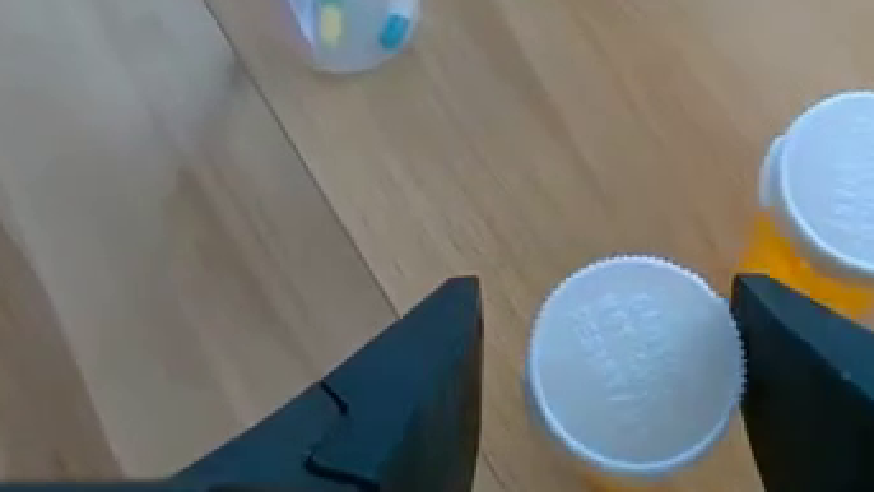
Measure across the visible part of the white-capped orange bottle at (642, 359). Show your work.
Physical size ≈ 2.5 cm
Opposite edges: (558, 444), (711, 290)
Apparent size = sqrt((711 - 558)^2 + (444 - 290)^2) = 217 px
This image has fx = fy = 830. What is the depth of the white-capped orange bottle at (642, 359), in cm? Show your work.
Distance from the camera = focal length * physical size / apparent size = 830 * 2.5 / 217 = 9.6 cm
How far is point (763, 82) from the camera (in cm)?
18.6
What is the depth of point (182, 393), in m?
0.304
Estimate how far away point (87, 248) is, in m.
0.330
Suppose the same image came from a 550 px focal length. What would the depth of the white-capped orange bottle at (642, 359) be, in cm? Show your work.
Distance from the camera = focal length * physical size / apparent size = 550 * 2.5 / 217 = 6.3 cm
